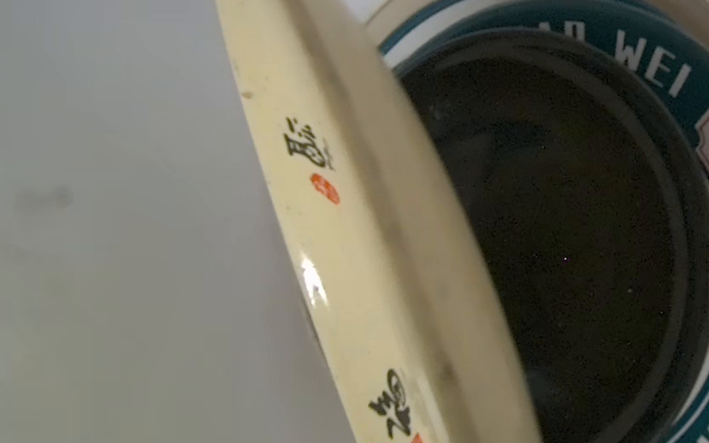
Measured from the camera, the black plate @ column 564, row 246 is 18.4 centimetres away.
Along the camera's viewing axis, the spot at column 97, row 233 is 21.8 centimetres out.
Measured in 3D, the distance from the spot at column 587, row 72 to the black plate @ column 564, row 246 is 5.5 centimetres.
